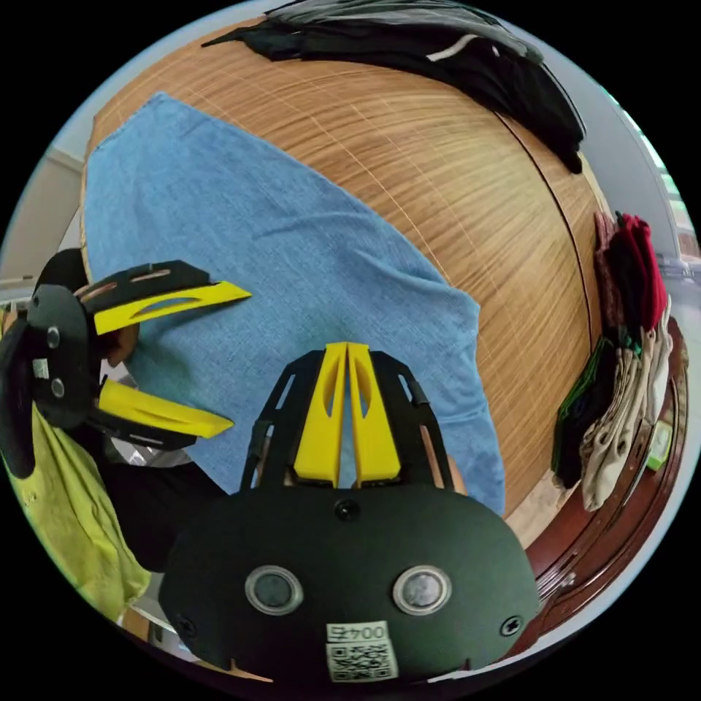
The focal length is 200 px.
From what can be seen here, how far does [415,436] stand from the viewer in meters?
0.069

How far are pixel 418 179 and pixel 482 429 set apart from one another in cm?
28.2

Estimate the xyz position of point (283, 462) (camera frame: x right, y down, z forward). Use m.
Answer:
(-0.022, 0.035, 0.061)

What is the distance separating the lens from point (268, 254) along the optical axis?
0.495 feet

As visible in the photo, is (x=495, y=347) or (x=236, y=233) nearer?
(x=236, y=233)

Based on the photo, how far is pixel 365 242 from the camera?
15.4cm

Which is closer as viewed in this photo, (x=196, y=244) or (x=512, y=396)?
(x=196, y=244)

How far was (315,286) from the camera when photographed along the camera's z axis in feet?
0.527

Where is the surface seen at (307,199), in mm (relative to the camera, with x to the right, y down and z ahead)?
(-35, -132, 142)

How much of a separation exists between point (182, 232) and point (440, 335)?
26.0 centimetres

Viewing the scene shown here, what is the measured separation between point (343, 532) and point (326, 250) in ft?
0.579

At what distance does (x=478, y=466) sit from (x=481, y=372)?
122 millimetres

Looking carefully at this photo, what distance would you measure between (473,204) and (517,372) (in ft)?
0.734

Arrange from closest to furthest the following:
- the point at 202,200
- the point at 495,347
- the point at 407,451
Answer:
the point at 407,451 → the point at 202,200 → the point at 495,347

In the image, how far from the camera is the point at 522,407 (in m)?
0.245

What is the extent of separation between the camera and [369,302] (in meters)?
0.165

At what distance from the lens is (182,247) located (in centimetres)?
13.3

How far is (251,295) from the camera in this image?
152 millimetres

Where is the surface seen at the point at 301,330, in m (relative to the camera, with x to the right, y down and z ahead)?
(-0.038, -0.021, 0.162)

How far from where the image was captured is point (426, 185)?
16.1 cm

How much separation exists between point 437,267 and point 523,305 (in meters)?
0.148

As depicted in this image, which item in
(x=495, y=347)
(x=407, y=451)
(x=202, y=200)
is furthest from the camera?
(x=495, y=347)
